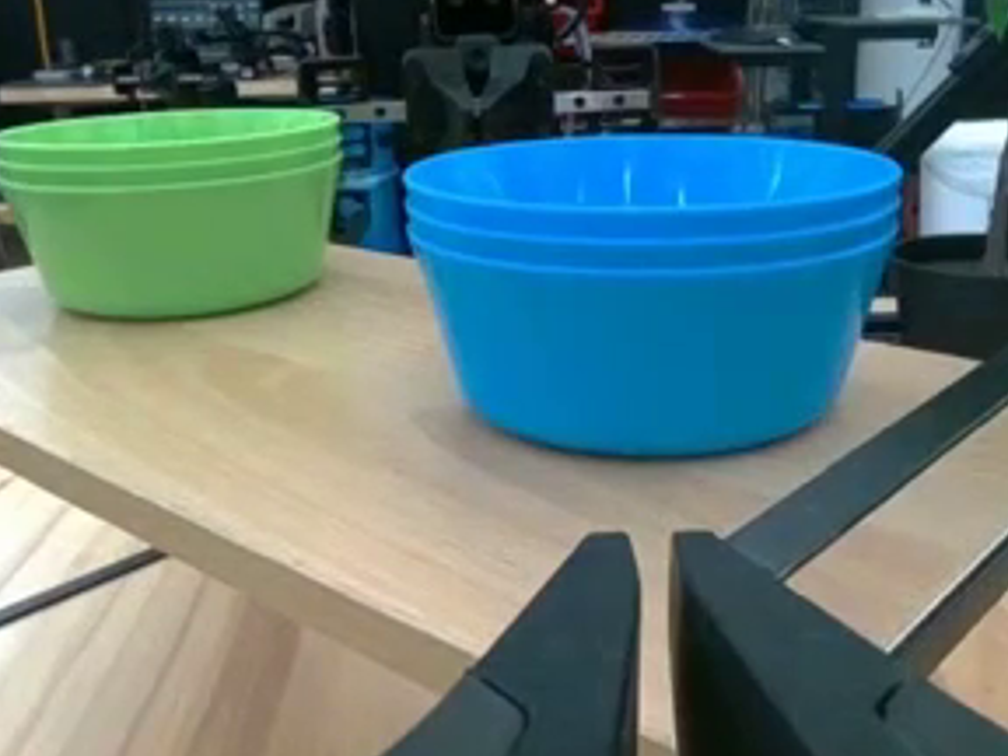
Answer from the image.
> How big is the green bowl seen at (169, 250) along its longest side?
1. 0.251 m
2. 0.096 m
3. 0.406 m
4. 0.156 m
2
> How far does the green bowl seen at (169, 250) sit from the blue mini bowl seen at (502, 246)?
1. 0.173 m
2. 0.345 m
1
> The blue mini bowl seen at (502, 246) — depth?
1. 0.436 m
2. 0.816 m
3. 0.233 m
3
> Depth reading at the green bowl seen at (169, 250)?
1. 0.363 m
2. 1.981 m
3. 0.639 m
4. 1.125 m
1
